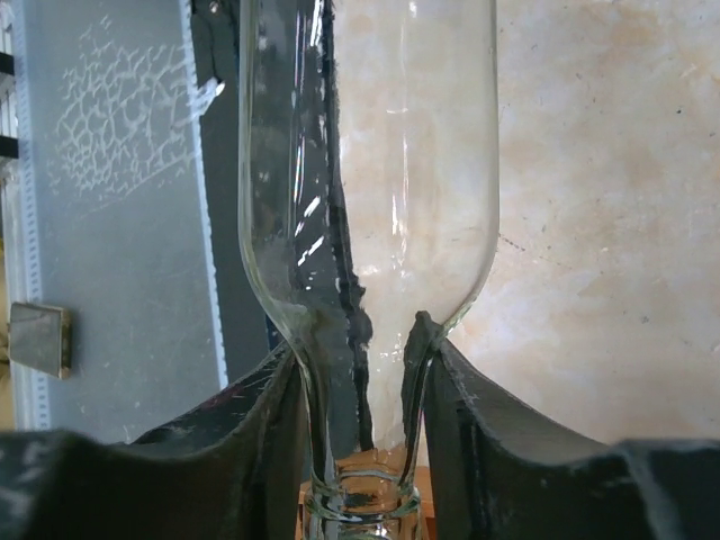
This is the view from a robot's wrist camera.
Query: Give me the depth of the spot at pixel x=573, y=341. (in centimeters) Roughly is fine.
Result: about 23 centimeters
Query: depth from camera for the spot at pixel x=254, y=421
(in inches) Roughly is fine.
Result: about 3 inches
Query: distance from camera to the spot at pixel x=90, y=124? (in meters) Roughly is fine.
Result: about 0.54 meters
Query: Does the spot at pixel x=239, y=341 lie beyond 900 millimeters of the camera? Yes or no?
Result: no
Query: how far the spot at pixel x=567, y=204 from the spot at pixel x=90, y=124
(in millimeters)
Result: about 512 millimeters
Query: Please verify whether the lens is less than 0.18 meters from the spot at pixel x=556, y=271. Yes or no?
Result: no
